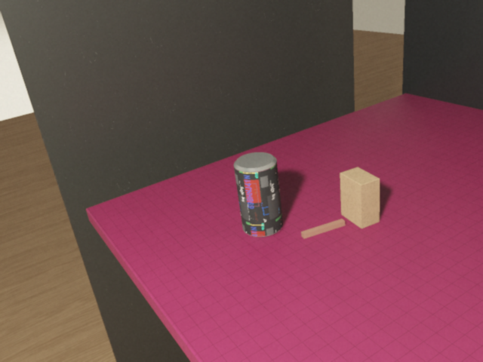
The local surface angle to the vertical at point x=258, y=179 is 0°.
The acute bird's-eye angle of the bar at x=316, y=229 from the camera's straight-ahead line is 73°.
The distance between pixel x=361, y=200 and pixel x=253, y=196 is 16 centimeters.
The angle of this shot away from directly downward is 64°.
